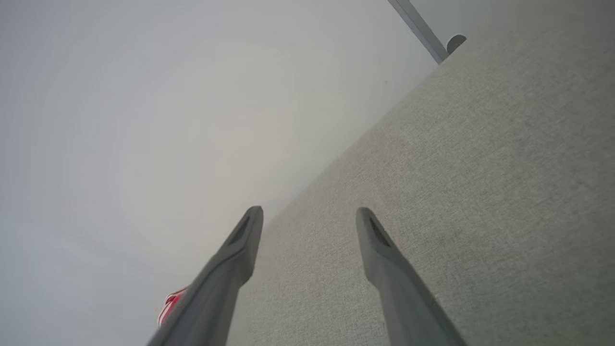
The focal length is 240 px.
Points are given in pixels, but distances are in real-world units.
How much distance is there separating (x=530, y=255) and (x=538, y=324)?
0.119ft

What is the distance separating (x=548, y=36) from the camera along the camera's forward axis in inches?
7.83

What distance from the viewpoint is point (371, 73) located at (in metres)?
0.534

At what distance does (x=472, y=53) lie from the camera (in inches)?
10.94

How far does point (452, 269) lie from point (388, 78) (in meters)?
0.479

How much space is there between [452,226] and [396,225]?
0.168 ft

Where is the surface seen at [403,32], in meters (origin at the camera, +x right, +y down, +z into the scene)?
(0.204, -0.292, 0.486)

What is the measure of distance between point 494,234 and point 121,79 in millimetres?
666

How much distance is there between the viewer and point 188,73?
0.513 meters

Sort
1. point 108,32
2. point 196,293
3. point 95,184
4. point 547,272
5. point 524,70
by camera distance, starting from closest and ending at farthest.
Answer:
1. point 196,293
2. point 547,272
3. point 524,70
4. point 108,32
5. point 95,184

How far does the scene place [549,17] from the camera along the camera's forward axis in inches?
8.24

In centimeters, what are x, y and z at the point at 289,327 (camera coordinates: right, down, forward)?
(-1.8, 17.5, 26.7)

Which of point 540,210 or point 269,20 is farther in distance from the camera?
point 269,20

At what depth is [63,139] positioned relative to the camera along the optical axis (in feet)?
1.781

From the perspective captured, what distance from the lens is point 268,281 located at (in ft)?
1.195

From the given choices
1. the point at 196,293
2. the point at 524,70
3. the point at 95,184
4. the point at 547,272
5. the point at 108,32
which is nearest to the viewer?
the point at 196,293

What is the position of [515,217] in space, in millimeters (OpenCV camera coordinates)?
(136, 29, 149)

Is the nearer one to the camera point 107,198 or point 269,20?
point 269,20

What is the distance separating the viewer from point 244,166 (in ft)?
2.095

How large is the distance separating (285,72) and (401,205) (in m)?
0.415

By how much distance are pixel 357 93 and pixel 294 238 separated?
1.219 feet

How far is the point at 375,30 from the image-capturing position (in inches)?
19.10

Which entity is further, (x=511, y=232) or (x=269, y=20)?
(x=269, y=20)
